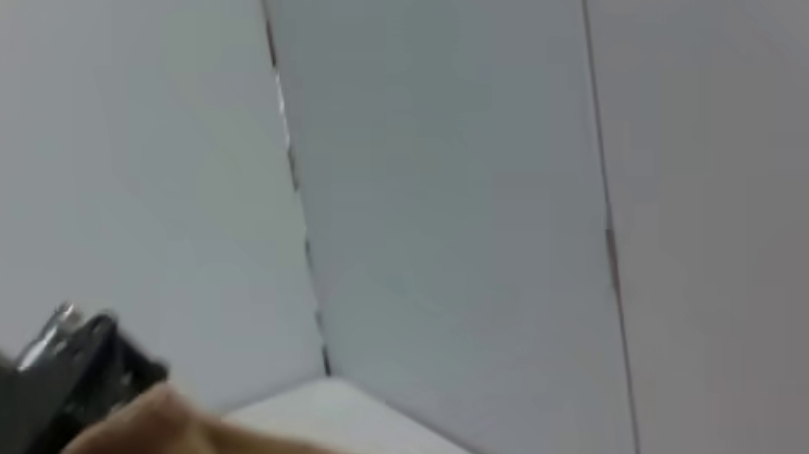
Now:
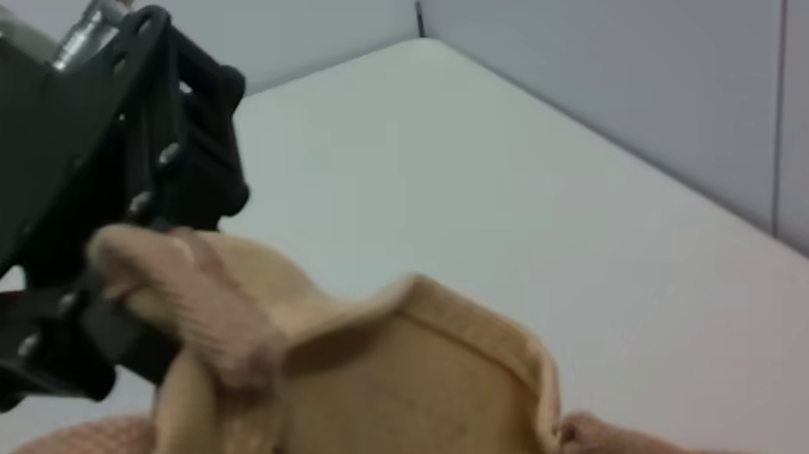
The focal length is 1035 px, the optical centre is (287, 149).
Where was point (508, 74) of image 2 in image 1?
[407, 409]
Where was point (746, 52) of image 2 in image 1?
[600, 380]
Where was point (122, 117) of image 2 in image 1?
[68, 405]
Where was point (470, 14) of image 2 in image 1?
[370, 353]
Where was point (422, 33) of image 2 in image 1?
[329, 372]
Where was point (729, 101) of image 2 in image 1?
[594, 427]
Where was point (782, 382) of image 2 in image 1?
out of view
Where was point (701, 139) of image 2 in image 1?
out of view
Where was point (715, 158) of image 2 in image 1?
out of view
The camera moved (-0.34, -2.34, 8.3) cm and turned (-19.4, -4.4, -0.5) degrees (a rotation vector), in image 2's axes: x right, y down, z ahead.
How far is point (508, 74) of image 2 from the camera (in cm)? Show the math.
Match in image 1: (407, 409)
Lens distortion: small
With the camera's turn undone = (407, 409) rotated by (19.4, 4.4, 0.5) degrees = (484, 55)
Parallax in x = 484 - 508 = -24 px
Pixels from centre = 484 - 287 = 197 px
Depth = (focal length * move right - pixels from centre * move ahead) / parallax = (1035 * (-0.34) - 197 * 8.3) / (-24) = (-351.9 - 1635.1) / (-24) = -1987 / (-24) = 82.8 cm
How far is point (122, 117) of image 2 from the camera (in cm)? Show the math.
Match in image 1: (68, 405)
Lens distortion: small
With the camera's turn undone = (68, 405) rotated by (19.4, 4.4, 0.5) degrees = (154, 47)
Parallax in y = 47 - 117 = -70 px
Pixels from centre = 47 - 149 = -102 px
Depth = (focal length * move down - pixels from centre * move ahead) / parallax = (1035 * (-2.34) - (-102) * 8.3) / (-70) = (-2421.9 - (-846.6)) / (-70) = -1575.3 / (-70) = 22.5 cm
